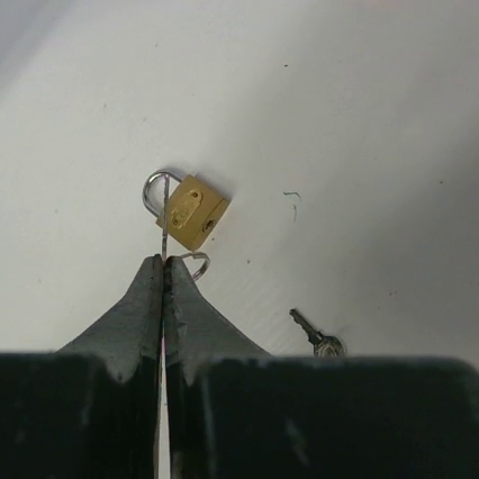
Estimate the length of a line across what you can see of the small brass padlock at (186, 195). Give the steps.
Physical span ≈ 3.1 cm
Edges: (167, 221), (198, 180)
Apparent span = sqrt((198 - 167)^2 + (221 - 180)^2) = 51 px
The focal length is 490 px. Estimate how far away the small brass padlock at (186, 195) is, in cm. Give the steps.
Distance from the camera = focal length * physical span / apparent span = 490 * 3.1 / 51 = 29.8 cm
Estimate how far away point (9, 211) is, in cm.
39.4
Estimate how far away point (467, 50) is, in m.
0.239
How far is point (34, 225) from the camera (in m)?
0.373
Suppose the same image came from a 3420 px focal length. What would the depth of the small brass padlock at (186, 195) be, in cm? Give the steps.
Distance from the camera = focal length * physical span / apparent span = 3420 * 3.1 / 51 = 207.9 cm
